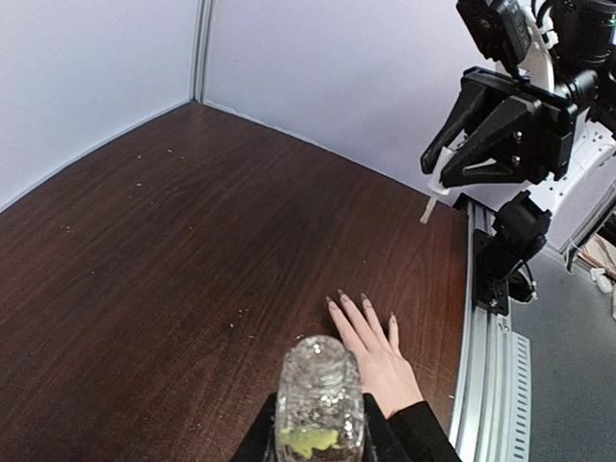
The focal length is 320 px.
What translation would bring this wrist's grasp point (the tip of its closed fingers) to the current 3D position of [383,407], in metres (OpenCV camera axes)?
(0.064, 0.109, 0.190)

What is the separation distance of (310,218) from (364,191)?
0.147 metres

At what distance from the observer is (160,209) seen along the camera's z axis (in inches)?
17.36

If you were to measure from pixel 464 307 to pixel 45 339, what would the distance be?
1.814 ft

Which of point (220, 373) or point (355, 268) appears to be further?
point (355, 268)

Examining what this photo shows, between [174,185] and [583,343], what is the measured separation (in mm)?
785

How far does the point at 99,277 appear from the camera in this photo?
1.099 ft

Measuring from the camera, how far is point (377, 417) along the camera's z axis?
72 mm

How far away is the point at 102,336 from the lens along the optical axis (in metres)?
0.288

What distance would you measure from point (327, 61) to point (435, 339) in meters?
0.565

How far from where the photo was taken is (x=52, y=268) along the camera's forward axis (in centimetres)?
32.1

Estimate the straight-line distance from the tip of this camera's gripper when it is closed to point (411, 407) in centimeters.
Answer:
23.7

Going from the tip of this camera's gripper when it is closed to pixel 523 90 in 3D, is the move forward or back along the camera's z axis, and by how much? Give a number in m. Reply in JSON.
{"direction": "forward", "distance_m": 0.087}

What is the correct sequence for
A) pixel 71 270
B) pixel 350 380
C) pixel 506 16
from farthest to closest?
pixel 71 270, pixel 506 16, pixel 350 380

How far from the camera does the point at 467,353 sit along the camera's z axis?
38.7cm

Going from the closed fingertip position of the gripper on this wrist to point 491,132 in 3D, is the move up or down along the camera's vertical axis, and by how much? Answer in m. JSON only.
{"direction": "up", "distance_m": 0.122}

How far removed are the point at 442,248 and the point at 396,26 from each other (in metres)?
0.430

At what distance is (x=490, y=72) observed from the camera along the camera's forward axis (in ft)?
0.671

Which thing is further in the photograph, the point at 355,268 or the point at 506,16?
the point at 355,268

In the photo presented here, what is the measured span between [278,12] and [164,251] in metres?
0.554

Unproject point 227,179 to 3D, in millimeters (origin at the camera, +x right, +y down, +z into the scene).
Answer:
(-150, -104, 526)

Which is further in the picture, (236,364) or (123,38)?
(123,38)

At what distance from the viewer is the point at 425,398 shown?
32.9 centimetres

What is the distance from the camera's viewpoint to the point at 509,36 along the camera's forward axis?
0.453 feet

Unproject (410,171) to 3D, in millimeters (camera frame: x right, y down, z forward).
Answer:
(206, -152, 680)

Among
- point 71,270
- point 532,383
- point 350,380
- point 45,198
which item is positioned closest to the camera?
point 350,380

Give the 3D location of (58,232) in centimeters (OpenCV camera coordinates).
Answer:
(-36.7, -1.3, 36.0)
